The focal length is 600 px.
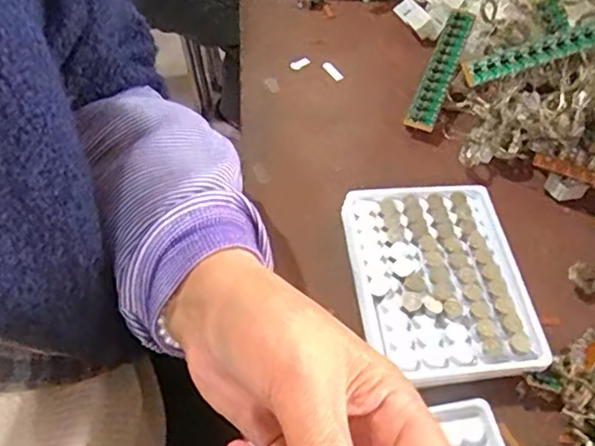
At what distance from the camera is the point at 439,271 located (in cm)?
35.0

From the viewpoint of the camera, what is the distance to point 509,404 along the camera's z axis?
1.054 feet

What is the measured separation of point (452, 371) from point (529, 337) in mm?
48

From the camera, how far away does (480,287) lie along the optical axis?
342 millimetres

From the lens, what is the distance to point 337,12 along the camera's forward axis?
563 millimetres

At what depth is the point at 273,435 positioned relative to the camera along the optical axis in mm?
267

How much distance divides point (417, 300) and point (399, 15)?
330 mm

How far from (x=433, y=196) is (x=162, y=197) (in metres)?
0.182

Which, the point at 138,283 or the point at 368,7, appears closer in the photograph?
the point at 138,283

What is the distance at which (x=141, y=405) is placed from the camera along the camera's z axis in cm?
41.5

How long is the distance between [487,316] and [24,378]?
0.240 metres

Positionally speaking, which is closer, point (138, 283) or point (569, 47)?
point (138, 283)

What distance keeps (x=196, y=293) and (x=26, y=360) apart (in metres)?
0.090

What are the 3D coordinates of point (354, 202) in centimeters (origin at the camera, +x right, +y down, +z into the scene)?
(3.6, -1.3, 38.1)

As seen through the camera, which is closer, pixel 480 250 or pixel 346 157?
pixel 480 250

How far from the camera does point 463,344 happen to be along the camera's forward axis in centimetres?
32.5

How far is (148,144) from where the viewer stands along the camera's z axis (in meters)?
0.319

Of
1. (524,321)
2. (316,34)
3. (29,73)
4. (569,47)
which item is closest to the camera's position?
(29,73)

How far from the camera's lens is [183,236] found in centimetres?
28.0

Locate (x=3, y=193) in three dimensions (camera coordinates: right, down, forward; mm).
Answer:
(-118, -12, 247)

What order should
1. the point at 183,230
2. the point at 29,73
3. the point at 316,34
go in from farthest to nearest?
the point at 316,34
the point at 183,230
the point at 29,73

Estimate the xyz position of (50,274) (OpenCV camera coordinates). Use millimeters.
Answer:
(-107, 23, 265)
